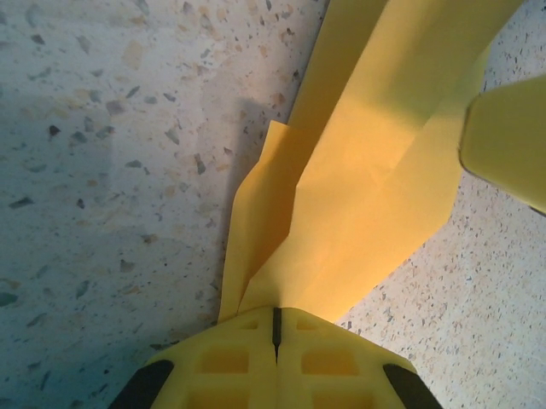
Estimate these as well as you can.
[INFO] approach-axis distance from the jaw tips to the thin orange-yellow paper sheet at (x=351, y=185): 0.7 inches
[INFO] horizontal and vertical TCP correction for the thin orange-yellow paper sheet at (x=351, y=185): 0.8 inches to the right / 1.4 inches up
